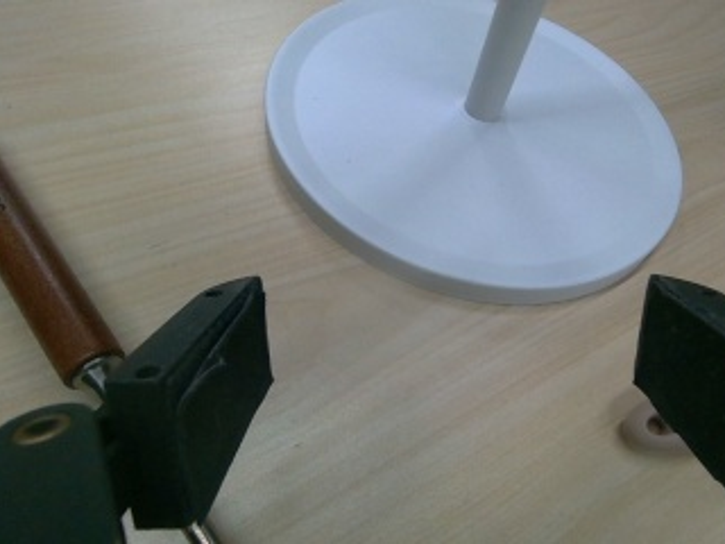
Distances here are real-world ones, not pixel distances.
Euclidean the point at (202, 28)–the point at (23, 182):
13.0 centimetres.
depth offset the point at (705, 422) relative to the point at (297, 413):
-9.3 centimetres.
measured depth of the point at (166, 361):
7.0 centimetres.
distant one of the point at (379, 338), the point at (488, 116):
The point at (488, 116).
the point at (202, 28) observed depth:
27.9 centimetres.
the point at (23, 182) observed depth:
20.9 centimetres.
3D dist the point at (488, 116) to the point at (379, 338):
12.5 centimetres.
